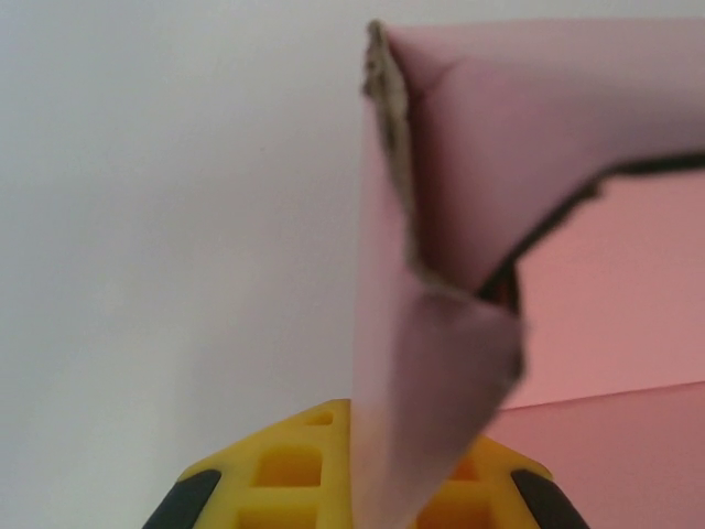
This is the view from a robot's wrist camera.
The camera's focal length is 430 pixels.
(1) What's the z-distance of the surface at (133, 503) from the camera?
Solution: about 23.9 centimeters
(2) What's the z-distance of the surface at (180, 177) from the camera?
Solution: about 19.5 centimeters
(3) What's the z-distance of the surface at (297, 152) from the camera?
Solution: about 18.3 centimeters
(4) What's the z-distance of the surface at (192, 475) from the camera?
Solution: about 6.3 centimeters
